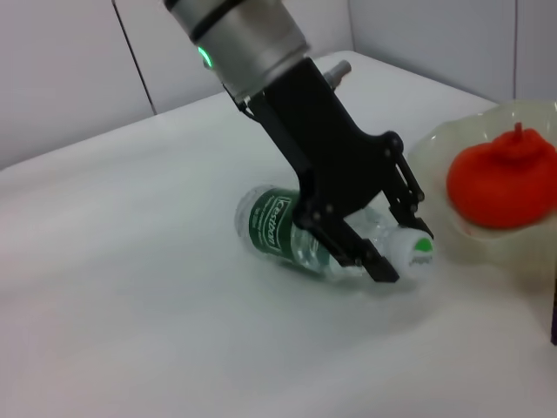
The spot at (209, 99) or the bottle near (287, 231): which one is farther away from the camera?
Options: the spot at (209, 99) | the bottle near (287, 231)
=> the spot at (209, 99)
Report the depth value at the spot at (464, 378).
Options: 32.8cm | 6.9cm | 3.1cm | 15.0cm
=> 32.8cm
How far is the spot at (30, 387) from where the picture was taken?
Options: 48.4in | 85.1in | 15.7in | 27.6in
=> 15.7in
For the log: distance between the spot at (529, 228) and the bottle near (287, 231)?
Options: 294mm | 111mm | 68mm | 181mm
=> 181mm
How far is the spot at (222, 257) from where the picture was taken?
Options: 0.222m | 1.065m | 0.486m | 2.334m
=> 0.486m
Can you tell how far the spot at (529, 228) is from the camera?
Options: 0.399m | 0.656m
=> 0.399m
